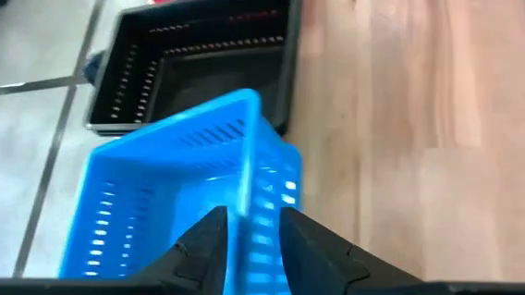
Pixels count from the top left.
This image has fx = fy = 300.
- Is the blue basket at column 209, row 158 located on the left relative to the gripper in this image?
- yep
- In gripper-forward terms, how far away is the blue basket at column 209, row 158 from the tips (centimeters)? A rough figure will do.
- Approx. 10 centimeters.
